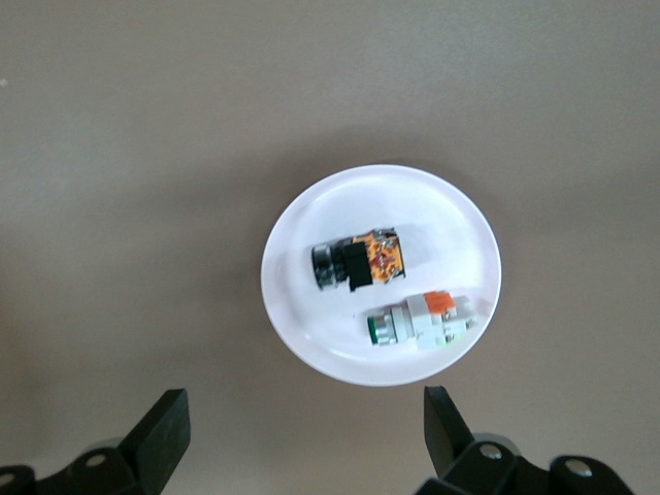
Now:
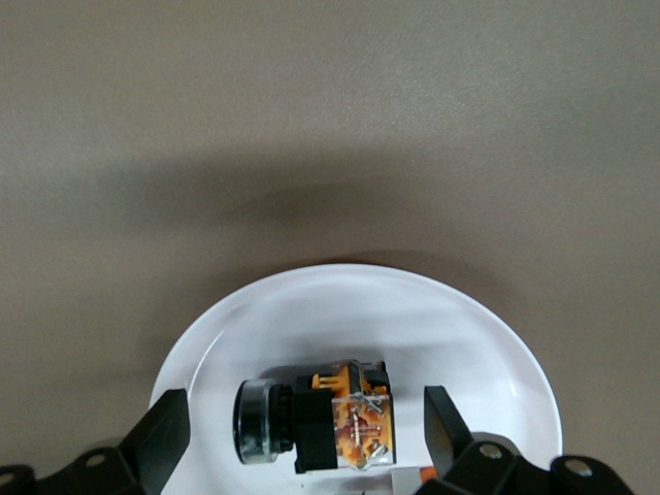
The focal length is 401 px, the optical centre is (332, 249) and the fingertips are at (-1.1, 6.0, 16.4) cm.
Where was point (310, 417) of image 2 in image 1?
[354, 255]
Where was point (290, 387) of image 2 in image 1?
[340, 245]
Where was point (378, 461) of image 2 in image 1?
[396, 277]
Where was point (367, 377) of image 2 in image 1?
[384, 232]
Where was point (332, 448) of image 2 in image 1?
[368, 272]
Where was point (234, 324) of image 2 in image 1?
[301, 218]
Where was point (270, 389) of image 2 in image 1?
[330, 248]
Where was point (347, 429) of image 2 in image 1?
[375, 260]
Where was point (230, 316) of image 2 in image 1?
[299, 212]
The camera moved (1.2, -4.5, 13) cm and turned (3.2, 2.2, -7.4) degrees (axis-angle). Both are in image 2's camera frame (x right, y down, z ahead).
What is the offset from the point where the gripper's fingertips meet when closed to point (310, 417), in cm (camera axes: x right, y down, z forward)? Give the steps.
In image 1: (354, 255)
Lens distortion: small
Corrected for the turn = (354, 255) rotated by (-3.2, -2.2, 7.4) degrees = (336, 279)
Shift in y = 279 - 417 = -138 px
Pixels from centre = 279 - 249 = 30 px
Depth = (focal length × move down - pixels from centre × move ahead) / shift = (401 × (-4.5) - 30 × 13) / (-138) = (-1804.5 - 390) / (-138) = -2194.5 / (-138) = 15.9 cm
Right of the camera = (x - centre x) × depth / focal length = (310 - 332) × 15.9 / 401 = -0.9 cm
Down from the camera = (y - centre y) × depth / focal length = (417 - 249) × 15.9 / 401 = 6.7 cm
Offset = (right, down, depth) - fingertips = (-0.9, 6.7, 15.9) - (-1.1, 6.0, 16.4) = (0.2, 0.7, -0.5) cm
Between the fingers? yes
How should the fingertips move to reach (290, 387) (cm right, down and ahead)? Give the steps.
In image 1: (340, 245)
Lens distortion: small
Corrected for the turn = (340, 245) rotated by (-3.2, -2.2, 7.4) degrees = (324, 267)
Shift in y = 267 - 387 = -120 px
Pixels from centre = 267 - 249 = 18 px
Depth = (focal length × move down - pixels from centre × move ahead) / shift = (401 × (-4.5) - 18 × 13) / (-120) = (-1804.5 - 234) / (-120) = -2038.5 / (-120) = 17.0 cm
Right of the camera = (x - centre x) × depth / focal length = (290 - 332) × 17.0 / 401 = -1.8 cm
Down from the camera = (y - centre y) × depth / focal length = (387 - 249) × 17.0 / 401 = 5.9 cm
Offset = (right, down, depth) - fingertips = (-1.8, 5.9, 17.0) - (-1.1, 6.0, 16.4) = (-0.7, -0.1, 0.6) cm
Between the fingers? maybe
